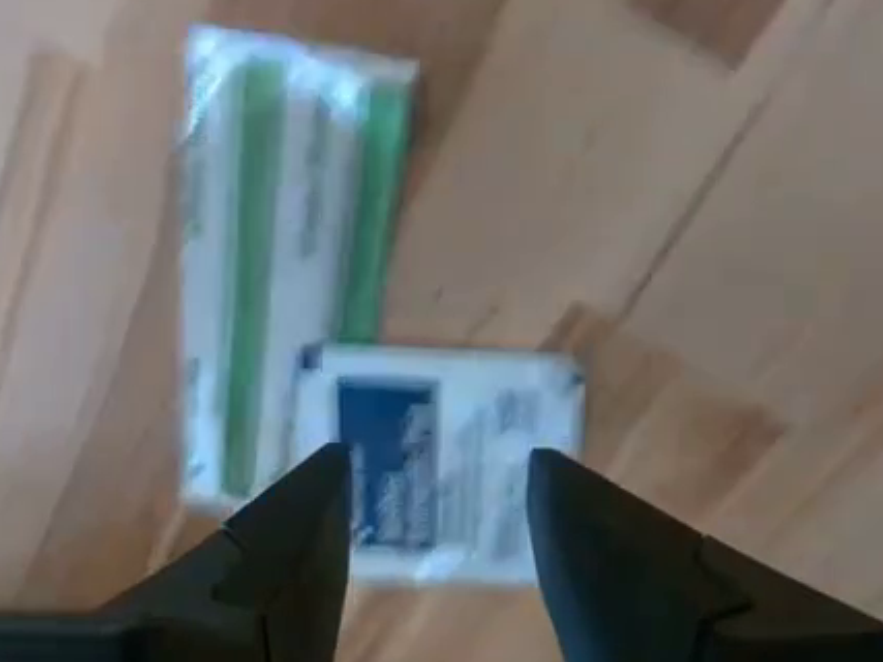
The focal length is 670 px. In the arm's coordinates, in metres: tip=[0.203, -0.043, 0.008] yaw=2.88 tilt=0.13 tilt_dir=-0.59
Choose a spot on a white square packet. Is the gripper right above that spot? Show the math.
White square packet: at (445, 454)
Where the gripper would land: (456, 445)
Gap right in the image ≈ -0.002 m
Gap up in the image ≈ -0.001 m
Image right, in the arm's axes = (cos(yaw), sin(yaw)) = (cos(2.88), sin(2.88)) = (-0.966, 0.259)
Image up, in the arm's axes = (-sin(yaw), cos(yaw)) = (-0.259, -0.966)
Move = gap right * image right + gap up * image up = -0.002 * (-0.966, 0.259) + (-0.001) * (-0.259, -0.966) = (0.002, 0.000) m
New position = tip + move = (0.203, -0.043) + (0.002, 0.000) = (0.205, -0.043) m
Length of the move = sqrt(0.002^2 + 0.000^2) = 0.002 m
Lined up (within 0.02 m)? 0.002 < 0.02, so yes
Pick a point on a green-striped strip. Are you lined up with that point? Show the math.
Green-striped strip: at (278, 234)
Where the gripper would land: (456, 445)
Gap right in the image ≈ -0.031 m
Gap up in the image ≈ 0.039 m
Image right, in the arm's axes = (cos(yaw), sin(yaw)) = (cos(2.88), sin(2.88)) = (-0.966, 0.259)
Image up, in the arm's axes = (-sin(yaw), cos(yaw)) = (-0.259, -0.966)
Move = gap right * image right + gap up * image up = -0.031 * (-0.966, 0.259) + 0.039 * (-0.259, -0.966) = (0.020, -0.046) m
New position = tip + move = (0.203, -0.043) + (0.020, -0.046) = (0.223, -0.089) m
Length of the move = sqrt(0.020^2 + (-0.046)^2) = 0.050 m
Lined up (within 0.02 m)? 0.050 >= 0.02, so no
